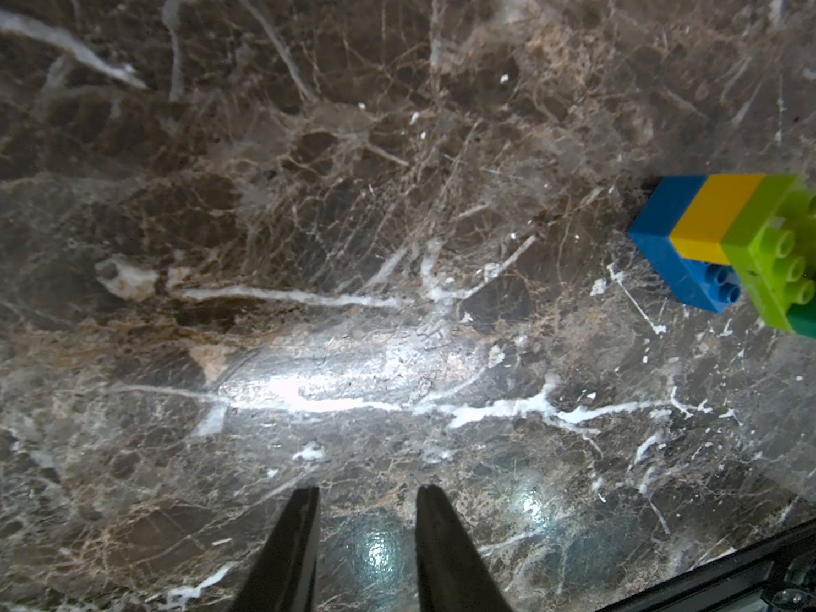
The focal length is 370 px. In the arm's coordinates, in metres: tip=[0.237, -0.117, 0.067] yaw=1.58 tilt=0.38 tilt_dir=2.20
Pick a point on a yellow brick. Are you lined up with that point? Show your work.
Yellow brick: pixel (725, 195)
Where the gripper would land: (321, 391)
Offset right in the picture: about 0.167 m
Offset up in the picture: about 0.070 m
Picture right, in the arm's axes = (cos(yaw), sin(yaw)) = (cos(1.58), sin(1.58)) = (-0.009, 1.000)
Picture up, in the arm's axes = (-sin(yaw), cos(yaw)) = (-1.000, -0.009)
Move = offset right * picture right + offset up * picture up = 0.167 * (-0.009, 1.000) + 0.070 * (-1.000, -0.009) = (-0.072, 0.166) m
New position = tip + move = (0.237, -0.117) + (-0.072, 0.166) = (0.165, 0.049) m
Length of the move = sqrt((-0.072)^2 + 0.166^2) = 0.181 m
Lined up (within 0.02 m)? 0.181 >= 0.02, so no
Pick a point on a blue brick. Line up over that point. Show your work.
Blue brick: pixel (703, 284)
Where the gripper would land: (321, 391)
Offset right in the picture: about 0.180 m
Offset up in the picture: about 0.032 m
Picture right, in the arm's axes = (cos(yaw), sin(yaw)) = (cos(1.58), sin(1.58)) = (-0.009, 1.000)
Picture up, in the arm's axes = (-sin(yaw), cos(yaw)) = (-1.000, -0.009)
Move = offset right * picture right + offset up * picture up = 0.180 * (-0.009, 1.000) + 0.032 * (-1.000, -0.009) = (-0.034, 0.180) m
New position = tip + move = (0.237, -0.117) + (-0.034, 0.180) = (0.203, 0.063) m
Length of the move = sqrt((-0.034)^2 + 0.180^2) = 0.183 m
Lined up to begin with (within 0.02 m)? 0.183 >= 0.02, so no
